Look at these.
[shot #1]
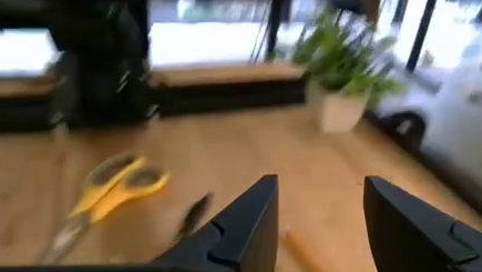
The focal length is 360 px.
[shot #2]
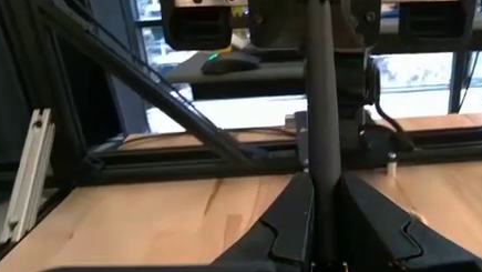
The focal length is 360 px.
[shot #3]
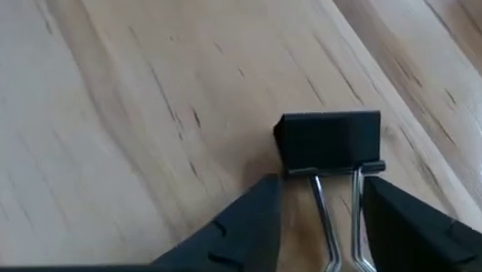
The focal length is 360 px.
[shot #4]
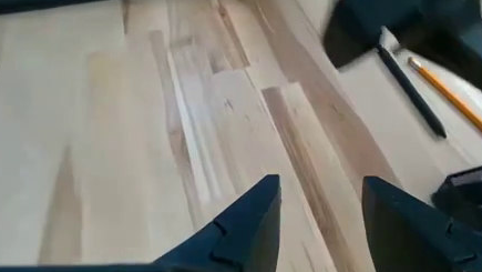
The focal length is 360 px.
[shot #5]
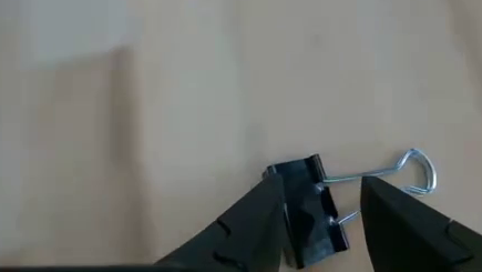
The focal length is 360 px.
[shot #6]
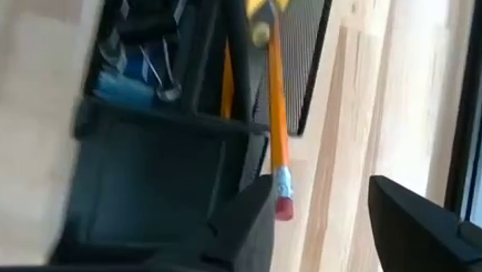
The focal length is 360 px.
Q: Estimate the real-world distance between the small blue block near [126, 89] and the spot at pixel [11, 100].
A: ~6 centimetres
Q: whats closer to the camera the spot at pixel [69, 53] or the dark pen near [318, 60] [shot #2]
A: The dark pen near [318, 60] is nearer.
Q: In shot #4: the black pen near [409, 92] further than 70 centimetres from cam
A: No
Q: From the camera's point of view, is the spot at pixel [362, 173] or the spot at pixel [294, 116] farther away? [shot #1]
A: I'd go with the spot at pixel [294, 116].
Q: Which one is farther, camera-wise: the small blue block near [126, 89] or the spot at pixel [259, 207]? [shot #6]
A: The small blue block near [126, 89] is deeper.
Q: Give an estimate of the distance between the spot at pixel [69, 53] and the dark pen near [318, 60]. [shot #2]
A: roughly 42 centimetres
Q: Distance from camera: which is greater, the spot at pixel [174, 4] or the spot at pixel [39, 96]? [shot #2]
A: The spot at pixel [39, 96], I'd say.
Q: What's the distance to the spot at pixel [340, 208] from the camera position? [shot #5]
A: Maybe 12 centimetres.
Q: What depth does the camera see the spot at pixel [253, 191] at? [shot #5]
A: Roughly 9 centimetres.
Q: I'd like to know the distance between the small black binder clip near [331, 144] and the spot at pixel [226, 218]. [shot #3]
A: They're about 4 centimetres apart.
